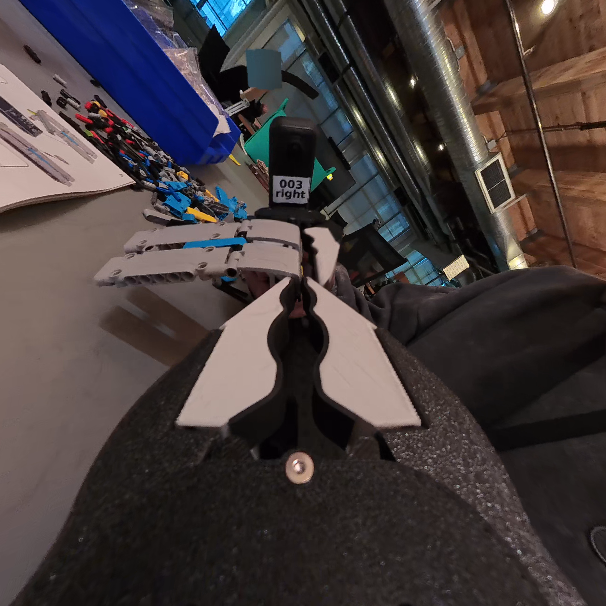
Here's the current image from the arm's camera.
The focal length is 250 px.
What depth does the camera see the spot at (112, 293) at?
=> 18.1 cm
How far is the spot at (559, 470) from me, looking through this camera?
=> 18.7 cm
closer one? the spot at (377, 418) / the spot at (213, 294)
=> the spot at (377, 418)
